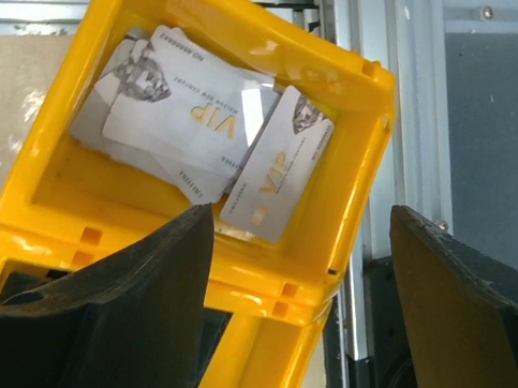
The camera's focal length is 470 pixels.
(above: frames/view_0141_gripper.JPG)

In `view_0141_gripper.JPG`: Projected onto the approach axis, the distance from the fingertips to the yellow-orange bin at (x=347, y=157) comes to 102 mm.
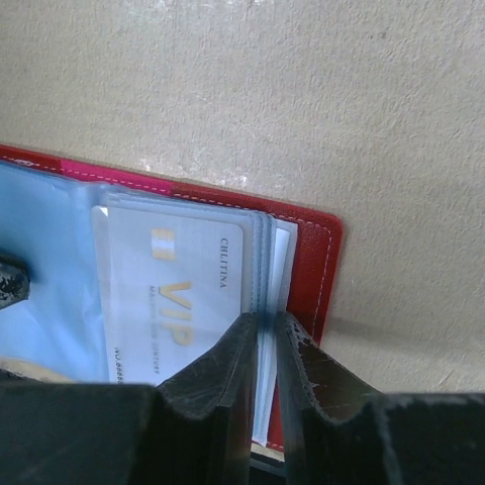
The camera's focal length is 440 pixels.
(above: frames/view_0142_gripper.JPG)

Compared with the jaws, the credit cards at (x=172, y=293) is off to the left.
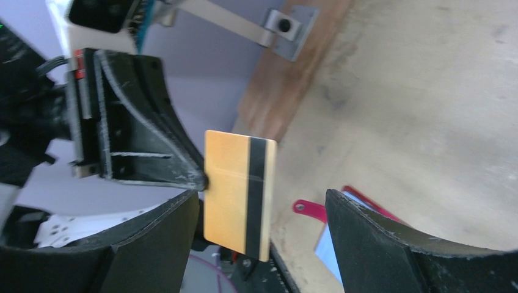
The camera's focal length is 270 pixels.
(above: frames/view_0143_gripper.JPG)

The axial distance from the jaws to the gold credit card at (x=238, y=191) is 19 mm.
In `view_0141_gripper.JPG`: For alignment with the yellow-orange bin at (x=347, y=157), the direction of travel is right.
